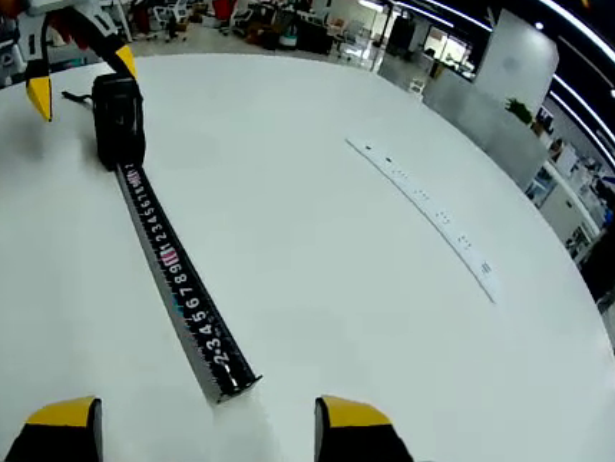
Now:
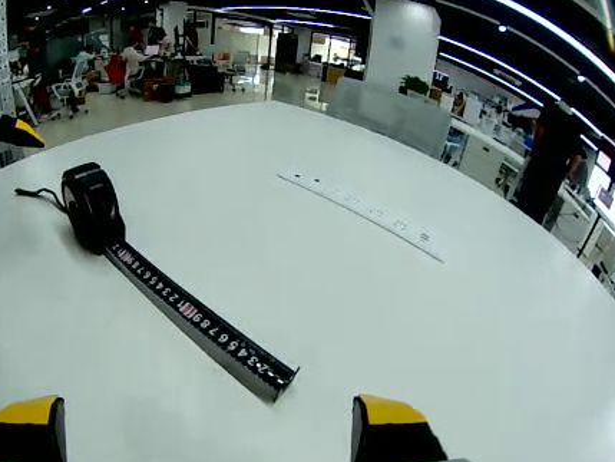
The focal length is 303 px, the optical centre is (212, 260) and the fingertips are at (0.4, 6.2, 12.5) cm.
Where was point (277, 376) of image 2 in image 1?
[232, 375]
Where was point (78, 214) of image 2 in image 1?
[101, 124]
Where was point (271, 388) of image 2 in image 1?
[218, 387]
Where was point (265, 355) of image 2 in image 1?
[231, 342]
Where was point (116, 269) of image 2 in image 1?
[120, 190]
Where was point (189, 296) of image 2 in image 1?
[177, 240]
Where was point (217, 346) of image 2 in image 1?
[180, 311]
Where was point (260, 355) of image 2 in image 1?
[224, 339]
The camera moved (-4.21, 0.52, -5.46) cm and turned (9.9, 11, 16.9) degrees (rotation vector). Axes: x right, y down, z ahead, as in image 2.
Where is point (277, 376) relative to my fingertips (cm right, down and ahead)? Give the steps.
In image 1: (232, 375)
Lens distortion: small
Without the rotation = (232, 375) rotated by (-9.9, -11, -16.9) degrees = (217, 435)
Shift in x = 217 - 277 = -60 px
Pixels from centre = 217 - 212 = 5 px
Depth = (focal length * move right - pixels from centre * move ahead) / shift = (303 * (-4.21) - 5 * (-5.46)) / (-60) = (-1275.63 - (-27.3)) / (-60) = -1248.33 / (-60) = 20.8 cm
Right of the camera ≈ 4.7 cm
Down from the camera ≈ 8.5 cm
From the fingertips = (right, down, depth) - fingertips = (4.7, 8.5, 20.8) - (0.4, 6.2, 12.5) = (4.3, 2.3, 8.3) cm
If I closed now, would that point be between the fingertips? no
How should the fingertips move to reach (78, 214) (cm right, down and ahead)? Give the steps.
In image 1: (101, 124)
Lens distortion: too large to triangulate
Estimated depth ≈ 30.3 cm
Right of the camera ≈ -14.6 cm
Down from the camera ≈ -5.0 cm
From the fingertips = (right, down, depth) - fingertips = (-14.6, -5.0, 30.3) - (0.4, 6.2, 12.5) = (-15.0, -11.2, 17.8) cm
If I closed now, would that point be between the fingertips? no
